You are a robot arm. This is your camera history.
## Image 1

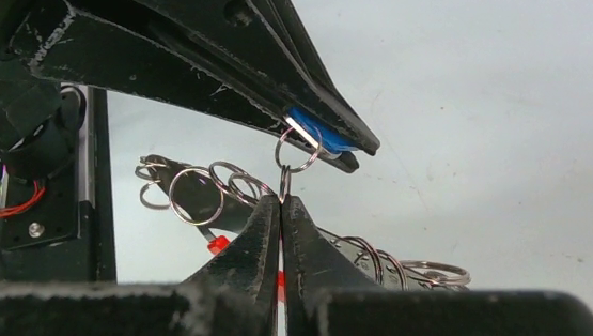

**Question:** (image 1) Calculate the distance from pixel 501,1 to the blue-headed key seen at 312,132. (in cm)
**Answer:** 62.8 centimetres

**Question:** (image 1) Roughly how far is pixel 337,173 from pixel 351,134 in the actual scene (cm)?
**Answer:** 32.9 centimetres

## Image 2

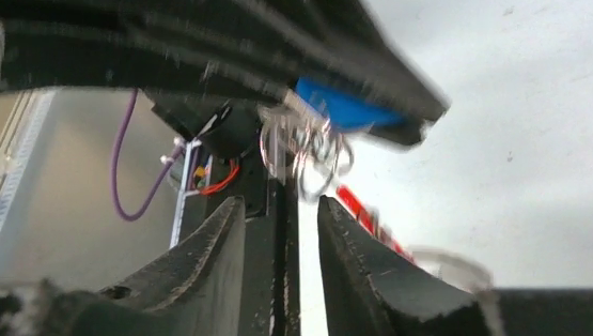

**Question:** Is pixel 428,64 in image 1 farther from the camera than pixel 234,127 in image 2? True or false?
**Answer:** true

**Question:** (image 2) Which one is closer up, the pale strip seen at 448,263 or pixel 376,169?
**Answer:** the pale strip seen at 448,263

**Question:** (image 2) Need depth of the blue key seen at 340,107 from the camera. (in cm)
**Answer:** 12.7 centimetres

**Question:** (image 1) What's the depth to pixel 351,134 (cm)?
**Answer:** 16.6 centimetres

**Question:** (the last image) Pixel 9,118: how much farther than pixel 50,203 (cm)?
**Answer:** 21.1 centimetres

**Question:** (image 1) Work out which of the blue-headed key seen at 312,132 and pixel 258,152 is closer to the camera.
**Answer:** the blue-headed key seen at 312,132

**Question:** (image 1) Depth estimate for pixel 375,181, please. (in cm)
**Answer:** 49.0 centimetres

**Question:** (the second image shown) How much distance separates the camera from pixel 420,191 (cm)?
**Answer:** 40.5 centimetres

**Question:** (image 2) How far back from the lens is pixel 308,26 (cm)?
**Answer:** 12.8 centimetres

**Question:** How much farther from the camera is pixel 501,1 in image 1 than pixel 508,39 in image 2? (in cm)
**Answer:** 22.2 centimetres

